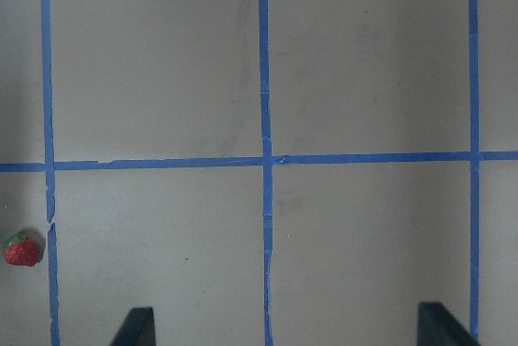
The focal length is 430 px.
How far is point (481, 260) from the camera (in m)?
0.500
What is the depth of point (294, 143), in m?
0.492
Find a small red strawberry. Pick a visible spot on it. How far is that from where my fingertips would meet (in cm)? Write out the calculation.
Where the fingertips would meet: at (283, 315), depth ≈ 16.0 cm
Small red strawberry: at (20, 247), depth ≈ 46.5 cm
Ahead = object depth - fingertip depth = 46.5 - 16.0 = 30.5 cm
Right of the fingertips ≈ -26.0 cm
Down from the fingertips ≈ 3.6 cm
Total distance = sqrt(ahead^2 + right^2 + down^2) = sqrt(30.5^2 + (-26.0)^2 + 3.6^2) = 40.2 cm
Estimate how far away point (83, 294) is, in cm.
49.3
